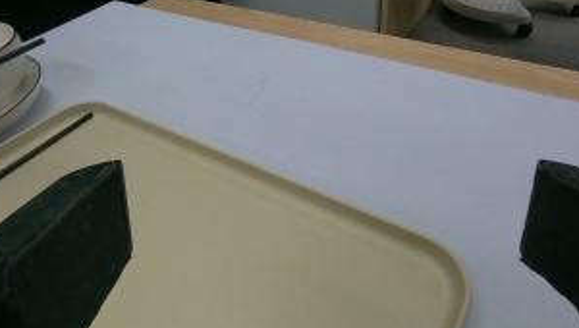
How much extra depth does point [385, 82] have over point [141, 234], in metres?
About 0.129 m.

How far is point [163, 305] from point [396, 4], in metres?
About 1.512 m.

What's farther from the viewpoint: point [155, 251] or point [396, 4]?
Point [396, 4].

